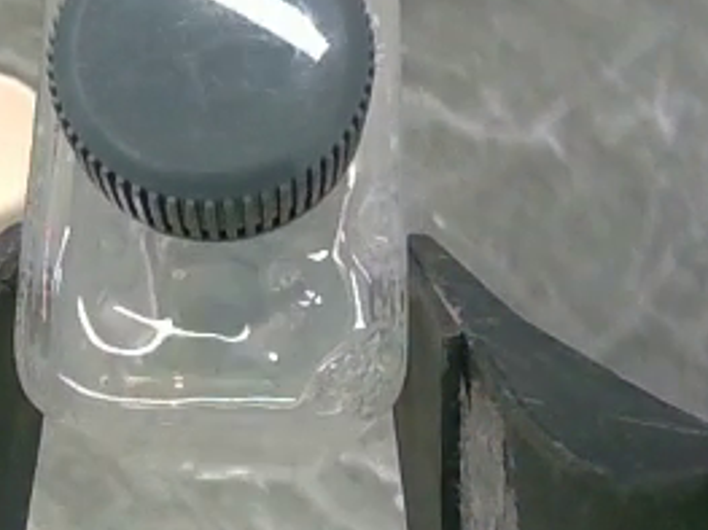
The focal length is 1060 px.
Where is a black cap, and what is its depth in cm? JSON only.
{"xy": [208, 68], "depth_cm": 11.2}
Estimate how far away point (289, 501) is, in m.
0.480
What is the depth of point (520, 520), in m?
0.082
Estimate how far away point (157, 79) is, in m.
0.112
